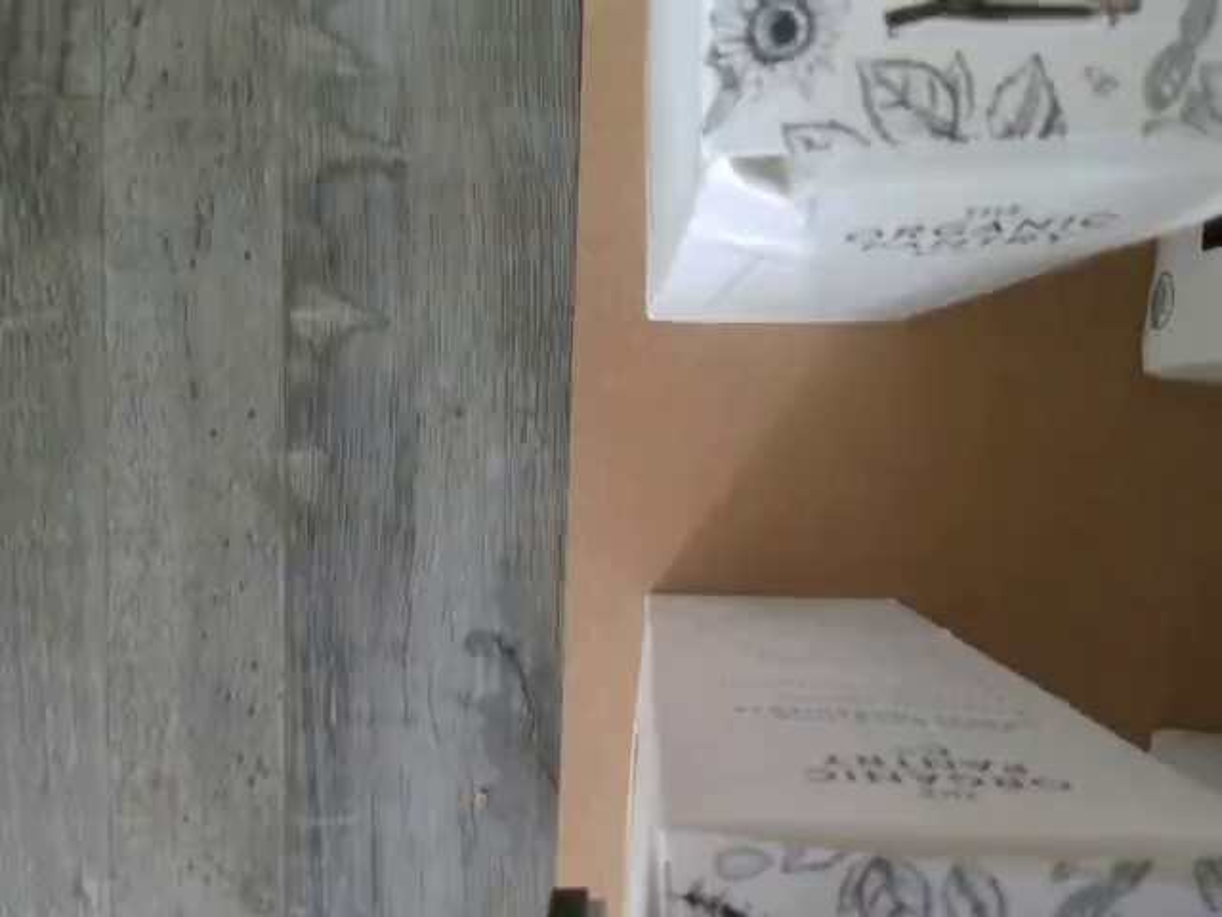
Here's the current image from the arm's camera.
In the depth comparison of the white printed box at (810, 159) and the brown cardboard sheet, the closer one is the white printed box.
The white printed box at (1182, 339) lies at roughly 27.4 cm from the camera.
